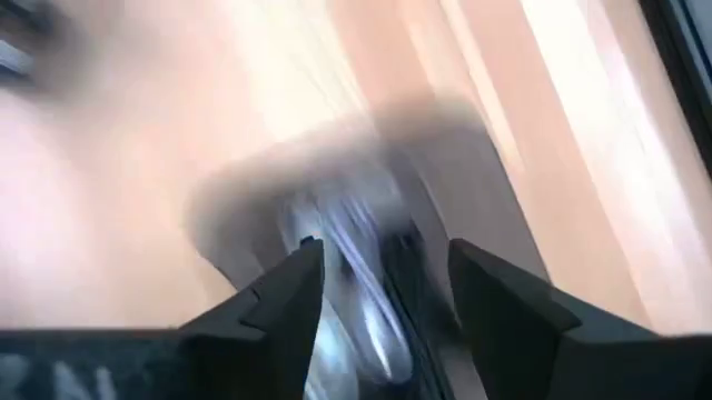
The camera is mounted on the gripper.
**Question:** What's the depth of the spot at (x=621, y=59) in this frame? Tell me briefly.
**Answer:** 26.9 centimeters, roughly.

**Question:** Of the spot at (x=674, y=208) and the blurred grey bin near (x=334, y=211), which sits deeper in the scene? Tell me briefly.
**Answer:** My answer is the spot at (x=674, y=208).

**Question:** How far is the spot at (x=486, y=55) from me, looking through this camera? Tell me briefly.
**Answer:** That's 25.4 centimeters.

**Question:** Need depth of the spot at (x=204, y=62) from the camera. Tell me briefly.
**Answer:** Close to 22.7 centimeters.

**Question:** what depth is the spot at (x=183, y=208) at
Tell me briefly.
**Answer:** Somewhere near 22.2 centimeters.

